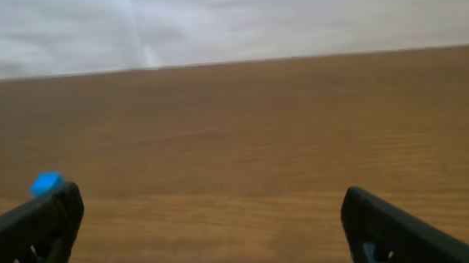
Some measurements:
the blue cube near (49, 181) L/R: Left
